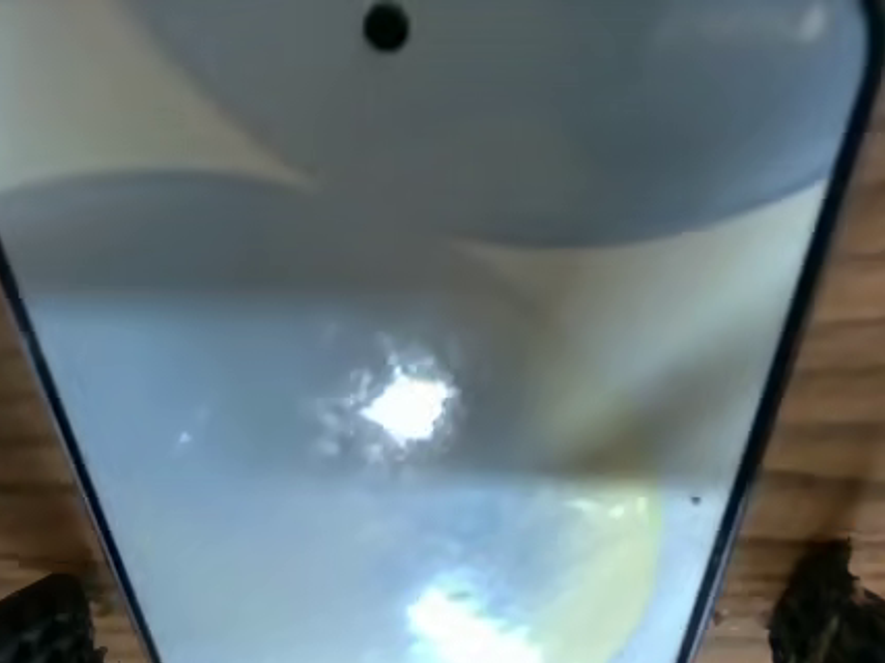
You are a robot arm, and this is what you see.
<question>Distance of the phone from the gripper fingertips? Round it.</question>
<answer>0.06 metres</answer>
